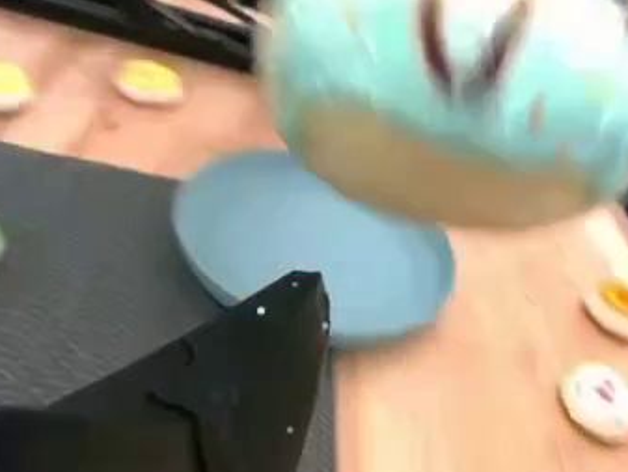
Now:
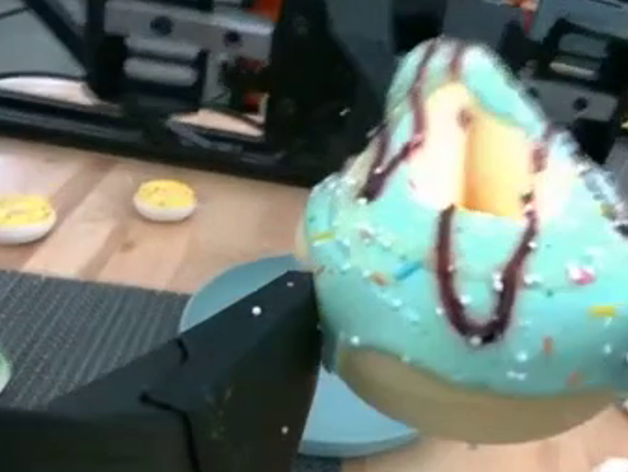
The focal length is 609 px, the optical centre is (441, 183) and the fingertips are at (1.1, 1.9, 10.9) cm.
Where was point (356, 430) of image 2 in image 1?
[349, 326]
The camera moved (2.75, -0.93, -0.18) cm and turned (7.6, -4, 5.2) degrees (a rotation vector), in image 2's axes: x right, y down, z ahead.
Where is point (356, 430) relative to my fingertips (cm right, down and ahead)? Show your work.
In image 1: (349, 326)
Lens distortion: small
Without the rotation = (349, 326) rotated by (-7.6, 4, -5.2) degrees = (407, 419)
Disparity in x = 407 - 356 = 51 px
Pixels from centre = 407 - 441 = -34 px
Depth = (focal length × move right - pixels from centre × move ahead) / disparity = (609 × 2.75 - (-34) × (-0.18)) / 51 = (1674.75 - 6.12) / 51 = 1668.63 / 51 = 32.7 cm
Right of the camera = (x - centre x) × depth / focal length = (356 - 441) × 32.7 / 609 = -4.6 cm
Down from the camera = (y - centre y) × depth / focal length = (430 - 183) × 32.7 / 609 = 13.3 cm
Offset = (right, down, depth) - fingertips = (-4.6, 13.3, 32.7) - (1.1, 1.9, 10.9) = (-5.7, 11.4, 21.8) cm
Is that point where the fingertips would close? no
